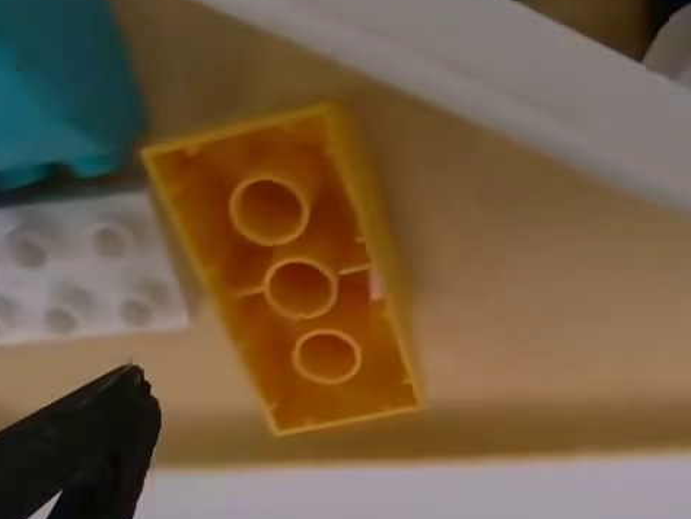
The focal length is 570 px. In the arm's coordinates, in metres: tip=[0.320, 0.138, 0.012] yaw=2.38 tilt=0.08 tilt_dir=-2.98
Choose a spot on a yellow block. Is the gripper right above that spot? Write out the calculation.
Yellow block: at (293, 274)
Where the gripper would land: (419, 284)
Gap right in the picture ≈ -0.025 m
Gap up in the picture ≈ 0.011 m
Picture right, in the arm's axes = (cos(yaw), sin(yaw)) = (cos(2.38), sin(2.38)) = (-0.724, 0.690)
Picture up, in the arm's axes = (-sin(yaw), cos(yaw)) = (-0.690, -0.724)
Move = gap right × picture right + gap up × picture up = -0.025 × (-0.724, 0.690) + 0.011 × (-0.690, -0.724) = (0.011, -0.025) m
New position = tip + move = (0.320, 0.138) + (0.011, -0.025) = (0.331, 0.113) m
Distance to move = √(0.011² + (-0.025)²) = 0.027 m
Lined up (within 0.02 m)? 0.027 ≥ 0.02, so no
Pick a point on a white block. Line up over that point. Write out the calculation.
White block: at (70, 268)
Where the gripper would land: (419, 284)
Gap right in the picture ≈ -0.074 m
Gap up in the picture ≈ 0.008 m
Picture right, in the arm's axes = (cos(yaw), sin(yaw)) = (cos(2.38), sin(2.38)) = (-0.724, 0.690)
Picture up, in the arm's axes = (-sin(yaw), cos(yaw)) = (-0.690, -0.724)
Move = gap right × picture right + gap up × picture up = -0.074 × (-0.724, 0.690) + 0.008 × (-0.690, -0.724) = (0.048, -0.057) m
New position = tip + move = (0.320, 0.138) + (0.048, -0.057) = (0.368, 0.081) m
Distance to move = √(0.048² + (-0.057)²) = 0.075 m
Lined up before moving (within 0.02 m)? 0.075 ≥ 0.02, so no
